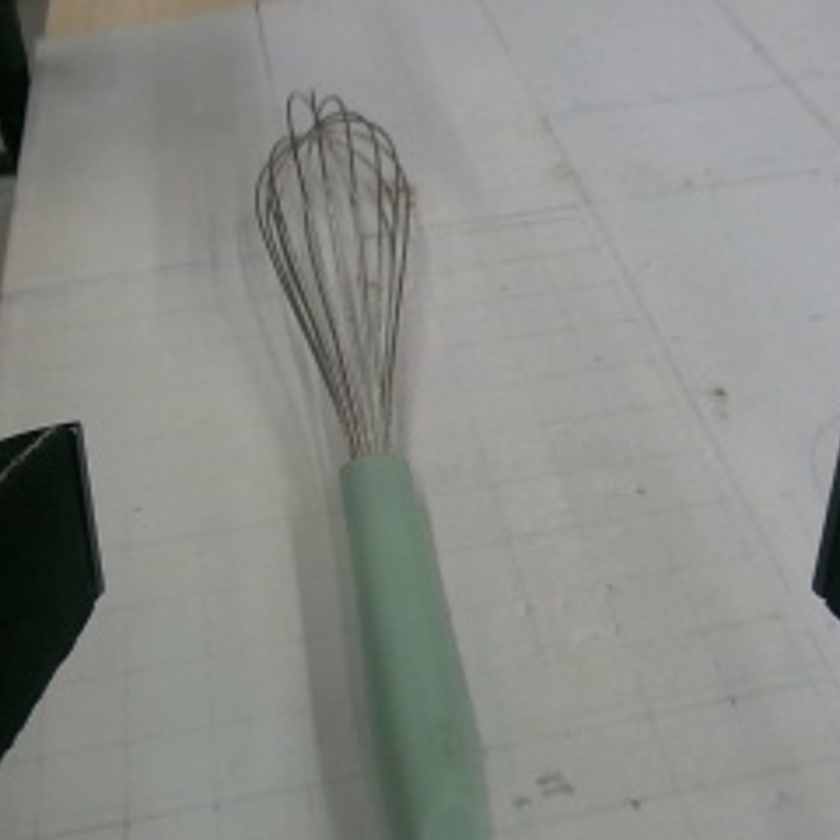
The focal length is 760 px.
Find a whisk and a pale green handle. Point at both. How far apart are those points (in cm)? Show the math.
Whisk: pixel (330, 187), depth ≈ 33.5 cm
Pale green handle: pixel (428, 750), depth ≈ 18.1 cm
Gap across the image ≈ 18.4 cm
Depth gap = 33.5 − 18.1 = 15.4 cm
Distance = √(gap across the image² + depth gap²) = √(18.4² + 15.4²) = 24.0 cm
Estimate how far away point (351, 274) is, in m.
0.304
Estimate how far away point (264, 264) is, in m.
0.309
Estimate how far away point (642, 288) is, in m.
0.297
